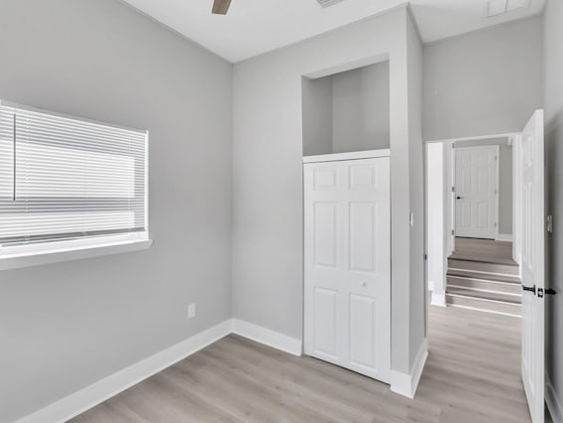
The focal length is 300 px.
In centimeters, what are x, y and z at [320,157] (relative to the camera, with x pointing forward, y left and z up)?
(271, -36, 49)

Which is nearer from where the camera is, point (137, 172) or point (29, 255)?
point (29, 255)

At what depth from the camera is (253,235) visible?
10.5 ft

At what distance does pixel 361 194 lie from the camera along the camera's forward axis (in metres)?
2.51

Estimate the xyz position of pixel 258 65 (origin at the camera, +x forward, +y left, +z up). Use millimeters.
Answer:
(3128, 242, 1535)

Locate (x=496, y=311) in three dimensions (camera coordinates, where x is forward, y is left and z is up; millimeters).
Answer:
(3761, -2751, -1276)

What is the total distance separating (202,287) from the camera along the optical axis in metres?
3.03

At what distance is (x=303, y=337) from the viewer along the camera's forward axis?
2.86 metres

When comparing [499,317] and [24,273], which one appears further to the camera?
[499,317]

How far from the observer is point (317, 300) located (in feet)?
9.12

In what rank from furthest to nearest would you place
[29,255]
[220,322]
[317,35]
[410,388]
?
[220,322] > [317,35] > [410,388] > [29,255]

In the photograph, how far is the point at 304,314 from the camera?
286 cm

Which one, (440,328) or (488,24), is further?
(440,328)

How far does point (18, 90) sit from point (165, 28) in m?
1.31

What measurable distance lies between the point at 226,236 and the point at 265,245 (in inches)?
18.8

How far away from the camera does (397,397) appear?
7.29 ft

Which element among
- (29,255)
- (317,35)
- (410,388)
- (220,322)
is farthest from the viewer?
(220,322)

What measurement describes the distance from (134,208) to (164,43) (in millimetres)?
1459

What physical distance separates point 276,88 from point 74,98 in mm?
1719

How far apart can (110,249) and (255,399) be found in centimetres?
155

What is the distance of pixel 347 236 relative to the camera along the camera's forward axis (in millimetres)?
2596

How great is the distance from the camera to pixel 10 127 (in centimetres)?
178

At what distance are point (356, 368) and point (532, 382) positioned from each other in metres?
1.20
